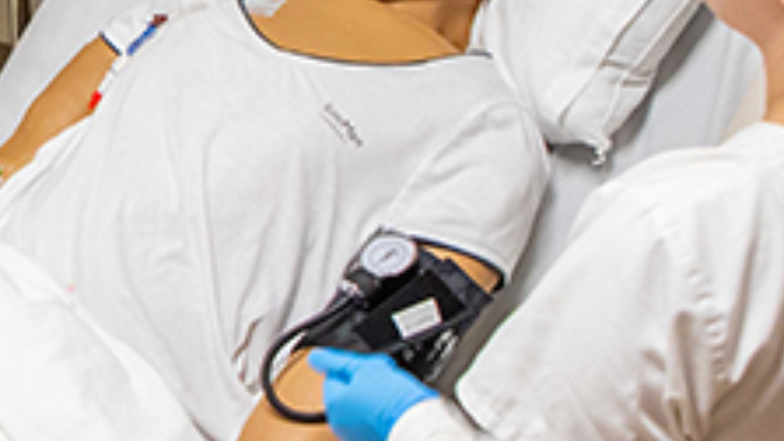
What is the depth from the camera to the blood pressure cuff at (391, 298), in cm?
170.5
